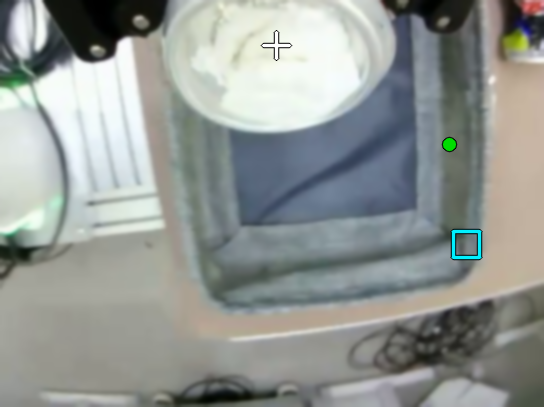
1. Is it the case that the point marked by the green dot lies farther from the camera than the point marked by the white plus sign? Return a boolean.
True
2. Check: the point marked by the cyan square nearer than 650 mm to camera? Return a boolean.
True
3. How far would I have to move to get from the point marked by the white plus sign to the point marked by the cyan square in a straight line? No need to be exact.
Roughly 267 mm.
